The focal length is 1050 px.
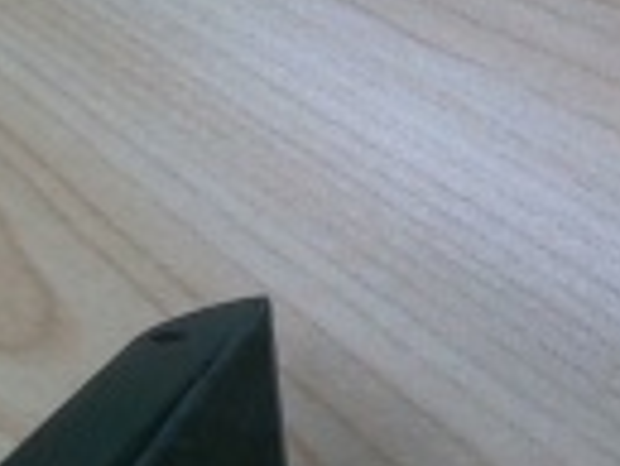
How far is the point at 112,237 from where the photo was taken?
0.437ft

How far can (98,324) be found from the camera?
12.7 centimetres

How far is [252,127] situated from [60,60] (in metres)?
0.029

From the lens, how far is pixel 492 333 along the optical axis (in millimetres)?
115

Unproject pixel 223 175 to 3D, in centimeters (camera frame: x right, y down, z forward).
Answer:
(-1.0, -0.7, 13.5)

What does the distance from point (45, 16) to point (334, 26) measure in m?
0.039

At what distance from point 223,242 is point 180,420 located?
5.6cm

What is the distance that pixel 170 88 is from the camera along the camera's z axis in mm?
144

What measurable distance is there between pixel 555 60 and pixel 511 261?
31 millimetres

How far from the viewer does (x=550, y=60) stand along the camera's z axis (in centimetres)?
13.4

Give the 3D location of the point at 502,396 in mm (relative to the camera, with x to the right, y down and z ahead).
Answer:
(20, 18, 111)

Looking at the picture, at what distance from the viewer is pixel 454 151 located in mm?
129

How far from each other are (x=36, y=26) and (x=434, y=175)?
0.060m

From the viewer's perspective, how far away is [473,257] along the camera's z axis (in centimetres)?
12.1

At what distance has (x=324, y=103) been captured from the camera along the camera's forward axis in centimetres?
13.7

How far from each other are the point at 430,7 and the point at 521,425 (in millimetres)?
62

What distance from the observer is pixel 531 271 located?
0.387 feet

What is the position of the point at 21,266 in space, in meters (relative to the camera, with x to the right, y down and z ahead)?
(-0.032, 0.004, 0.134)
